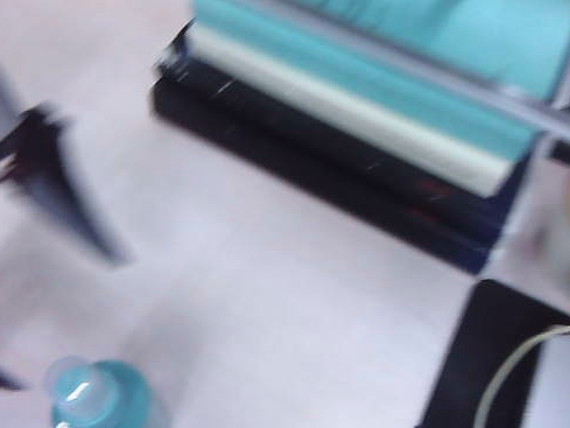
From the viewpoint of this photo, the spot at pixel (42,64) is 48 centimeters away.
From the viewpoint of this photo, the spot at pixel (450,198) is 37 centimeters away.
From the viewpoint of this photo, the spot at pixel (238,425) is 34 centimeters away.
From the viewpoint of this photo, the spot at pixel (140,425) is 27 centimeters away.
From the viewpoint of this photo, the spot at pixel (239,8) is 38 centimeters away.
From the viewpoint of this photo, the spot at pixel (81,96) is 47 centimeters away.
